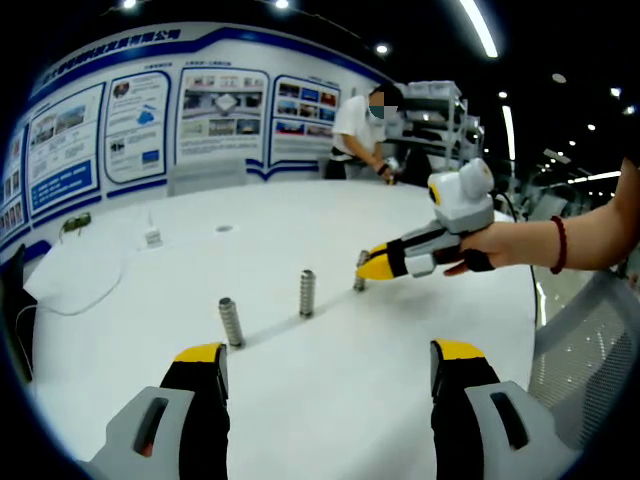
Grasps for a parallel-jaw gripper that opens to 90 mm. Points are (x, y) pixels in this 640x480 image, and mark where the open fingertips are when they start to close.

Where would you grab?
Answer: [[213, 330], [250, 321]]

